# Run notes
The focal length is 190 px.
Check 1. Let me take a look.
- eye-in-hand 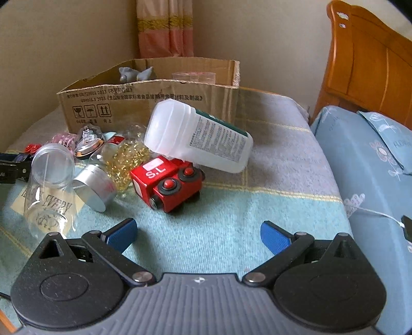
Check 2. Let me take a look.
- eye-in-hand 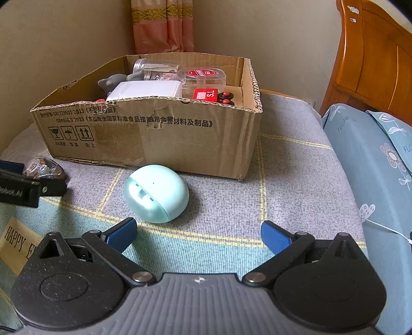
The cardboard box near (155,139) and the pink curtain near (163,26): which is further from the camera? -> the pink curtain
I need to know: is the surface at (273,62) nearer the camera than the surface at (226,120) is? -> no
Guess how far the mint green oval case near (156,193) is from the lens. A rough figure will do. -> 15 cm
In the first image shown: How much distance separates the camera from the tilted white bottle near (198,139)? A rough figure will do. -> 14 cm
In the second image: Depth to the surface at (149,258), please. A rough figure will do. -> 13 cm
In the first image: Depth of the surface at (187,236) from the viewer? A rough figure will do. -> 15 cm
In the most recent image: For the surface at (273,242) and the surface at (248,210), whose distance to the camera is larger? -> the surface at (248,210)
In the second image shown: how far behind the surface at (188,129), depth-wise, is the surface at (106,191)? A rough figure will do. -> 3 cm
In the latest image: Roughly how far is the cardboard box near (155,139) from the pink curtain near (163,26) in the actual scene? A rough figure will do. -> 63 cm
